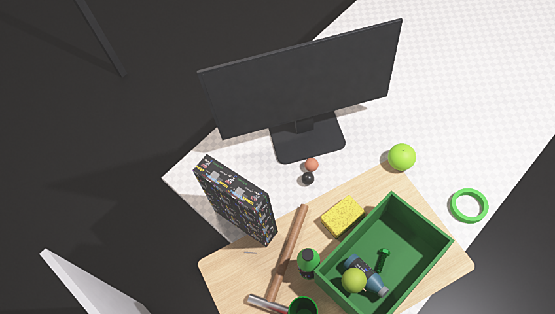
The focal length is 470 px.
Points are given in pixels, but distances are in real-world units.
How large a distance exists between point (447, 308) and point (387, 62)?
1081 millimetres

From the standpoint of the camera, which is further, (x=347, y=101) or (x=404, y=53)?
(x=404, y=53)

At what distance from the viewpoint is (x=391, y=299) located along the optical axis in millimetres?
1220

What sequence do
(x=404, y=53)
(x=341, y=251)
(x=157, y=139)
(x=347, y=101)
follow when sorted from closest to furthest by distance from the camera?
1. (x=341, y=251)
2. (x=347, y=101)
3. (x=404, y=53)
4. (x=157, y=139)

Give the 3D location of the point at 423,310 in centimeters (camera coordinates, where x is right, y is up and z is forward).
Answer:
(57.2, -60.1, 182.3)

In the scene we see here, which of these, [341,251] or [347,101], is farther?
[347,101]

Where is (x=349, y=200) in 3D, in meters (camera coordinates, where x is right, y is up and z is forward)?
(0.204, -0.124, 1.324)

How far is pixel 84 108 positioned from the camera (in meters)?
2.441

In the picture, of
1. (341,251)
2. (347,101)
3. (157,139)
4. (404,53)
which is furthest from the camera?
(157,139)

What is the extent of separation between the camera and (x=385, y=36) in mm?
1162

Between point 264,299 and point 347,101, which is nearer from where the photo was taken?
point 264,299

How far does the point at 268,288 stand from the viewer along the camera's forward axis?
1.265m

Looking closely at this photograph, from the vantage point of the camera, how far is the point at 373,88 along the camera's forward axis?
1.348 metres

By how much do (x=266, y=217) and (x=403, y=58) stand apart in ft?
2.599

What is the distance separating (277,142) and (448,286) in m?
0.966

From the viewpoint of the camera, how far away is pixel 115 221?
211.8 centimetres

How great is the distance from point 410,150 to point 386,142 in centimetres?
11.5

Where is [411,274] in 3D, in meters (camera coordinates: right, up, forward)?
(0.358, -0.314, 1.247)

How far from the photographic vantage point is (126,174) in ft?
7.316

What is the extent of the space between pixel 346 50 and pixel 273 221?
0.484m

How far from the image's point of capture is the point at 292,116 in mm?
1366

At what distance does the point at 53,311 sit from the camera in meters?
1.948

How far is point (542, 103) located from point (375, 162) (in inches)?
22.39
